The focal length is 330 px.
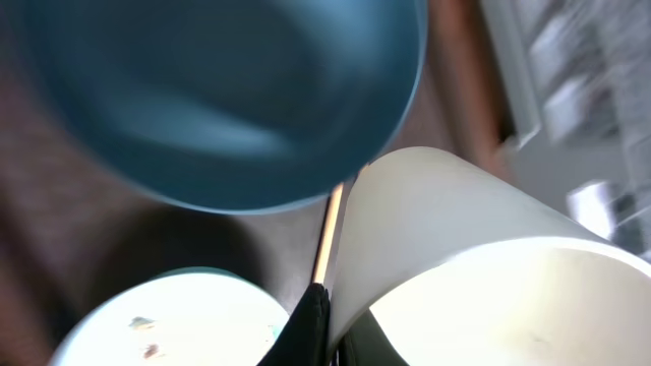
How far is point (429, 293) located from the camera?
12.6 cm

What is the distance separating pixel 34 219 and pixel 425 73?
0.274 m

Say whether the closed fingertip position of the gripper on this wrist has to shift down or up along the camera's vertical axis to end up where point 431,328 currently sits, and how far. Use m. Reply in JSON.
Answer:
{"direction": "down", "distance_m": 0.022}

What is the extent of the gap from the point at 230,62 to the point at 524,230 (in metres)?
0.198

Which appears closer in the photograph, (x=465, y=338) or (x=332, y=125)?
(x=465, y=338)

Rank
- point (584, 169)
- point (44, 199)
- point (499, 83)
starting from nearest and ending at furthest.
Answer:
point (44, 199), point (584, 169), point (499, 83)

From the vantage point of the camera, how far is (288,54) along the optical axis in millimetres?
224

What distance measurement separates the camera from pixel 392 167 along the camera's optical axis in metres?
0.128

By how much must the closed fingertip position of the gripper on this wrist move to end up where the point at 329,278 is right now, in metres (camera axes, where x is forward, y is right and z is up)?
(0.145, 0.002, -0.035)

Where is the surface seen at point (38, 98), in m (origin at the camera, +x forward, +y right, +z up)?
(0.181, -0.161, 0.048)

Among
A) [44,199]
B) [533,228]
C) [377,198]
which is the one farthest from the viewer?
[44,199]

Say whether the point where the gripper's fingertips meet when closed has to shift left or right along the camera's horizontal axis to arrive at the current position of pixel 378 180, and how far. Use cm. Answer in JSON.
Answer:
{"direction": "right", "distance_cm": 2.0}

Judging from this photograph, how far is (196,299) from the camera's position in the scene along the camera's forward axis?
203 millimetres

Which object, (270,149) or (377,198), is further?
(270,149)

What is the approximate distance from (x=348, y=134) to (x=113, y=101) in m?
0.138

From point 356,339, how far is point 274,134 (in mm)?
178

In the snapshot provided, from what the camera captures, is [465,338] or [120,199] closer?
[465,338]

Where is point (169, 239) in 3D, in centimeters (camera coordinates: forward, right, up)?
(20.7, -10.0, -3.5)

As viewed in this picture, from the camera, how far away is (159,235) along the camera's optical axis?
0.205 meters

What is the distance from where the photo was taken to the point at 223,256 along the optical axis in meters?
0.219

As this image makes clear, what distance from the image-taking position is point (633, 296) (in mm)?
85

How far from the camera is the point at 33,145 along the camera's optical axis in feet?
0.596

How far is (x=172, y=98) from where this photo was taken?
0.662 ft

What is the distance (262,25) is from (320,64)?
45mm

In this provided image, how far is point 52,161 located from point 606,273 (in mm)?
254

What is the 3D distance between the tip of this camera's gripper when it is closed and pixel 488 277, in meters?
0.066

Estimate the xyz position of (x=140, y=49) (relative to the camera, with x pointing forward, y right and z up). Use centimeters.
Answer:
(19.5, -11.1, 8.0)
